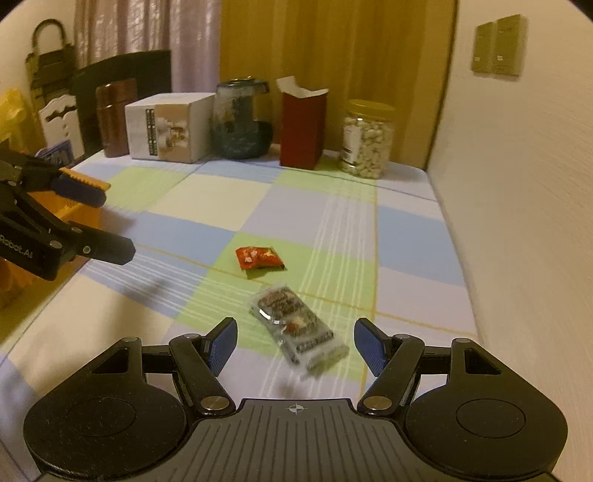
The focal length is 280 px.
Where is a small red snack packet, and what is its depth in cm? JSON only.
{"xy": [259, 257], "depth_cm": 28.4}
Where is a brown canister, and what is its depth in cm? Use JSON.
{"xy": [116, 117], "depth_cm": 50.7}
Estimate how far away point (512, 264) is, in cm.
20.6
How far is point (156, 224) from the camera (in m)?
0.353
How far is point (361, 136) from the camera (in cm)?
45.2
